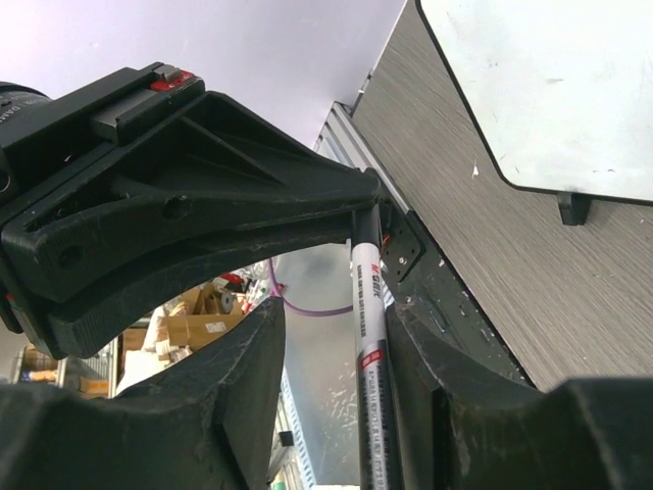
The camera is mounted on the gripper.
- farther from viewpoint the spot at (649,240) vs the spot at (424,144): the spot at (424,144)
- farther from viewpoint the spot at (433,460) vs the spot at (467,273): the spot at (467,273)
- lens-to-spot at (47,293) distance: 12.1cm
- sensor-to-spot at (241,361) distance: 8.8cm
